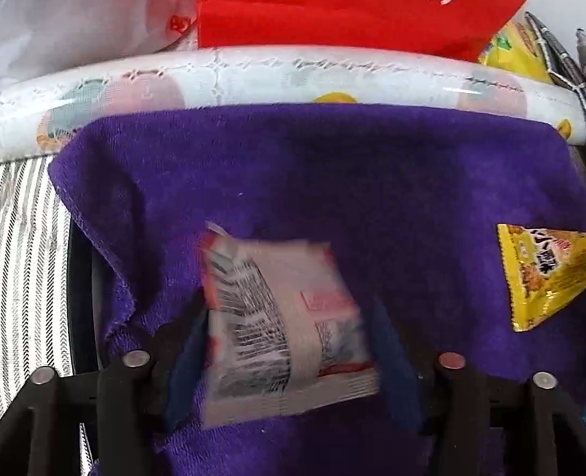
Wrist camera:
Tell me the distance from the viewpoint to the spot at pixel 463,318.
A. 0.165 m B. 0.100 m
A. 0.165 m
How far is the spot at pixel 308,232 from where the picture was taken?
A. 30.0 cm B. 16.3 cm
B. 16.3 cm
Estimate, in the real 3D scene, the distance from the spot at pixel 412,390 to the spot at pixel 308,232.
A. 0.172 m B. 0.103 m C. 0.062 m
B. 0.103 m
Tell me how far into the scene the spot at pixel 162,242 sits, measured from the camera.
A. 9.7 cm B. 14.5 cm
B. 14.5 cm
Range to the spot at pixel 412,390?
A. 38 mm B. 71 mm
B. 71 mm
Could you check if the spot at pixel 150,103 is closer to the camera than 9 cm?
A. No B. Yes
A. No
